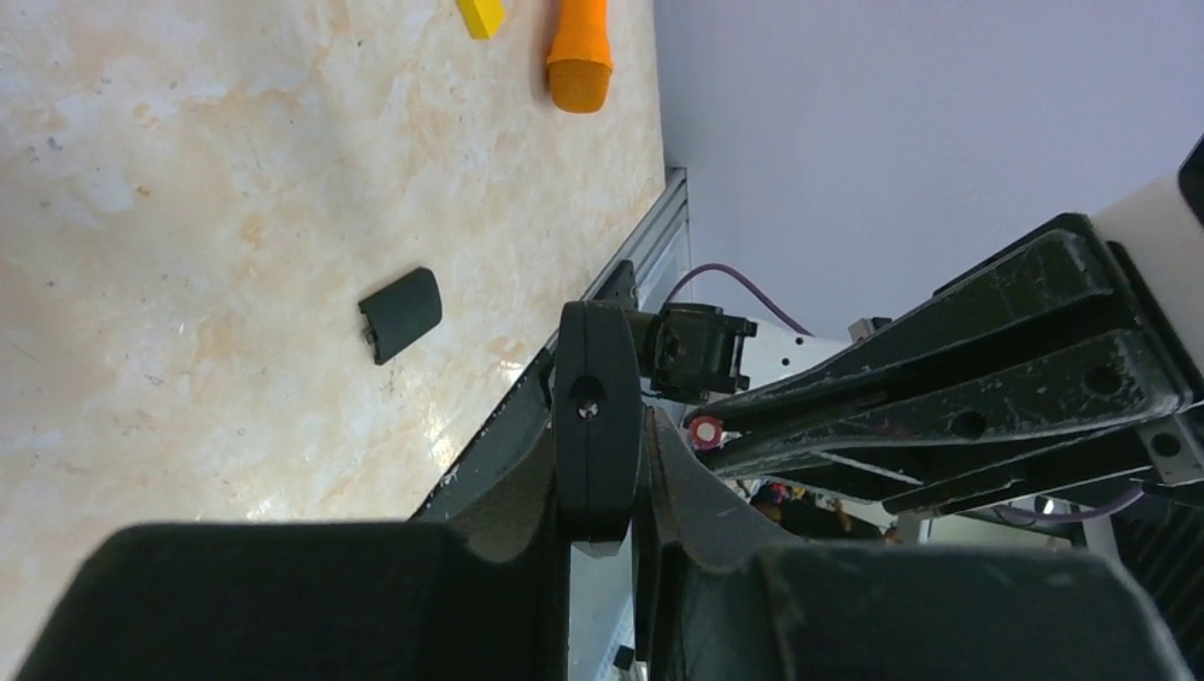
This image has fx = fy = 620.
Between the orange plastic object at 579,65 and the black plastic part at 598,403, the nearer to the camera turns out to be the black plastic part.
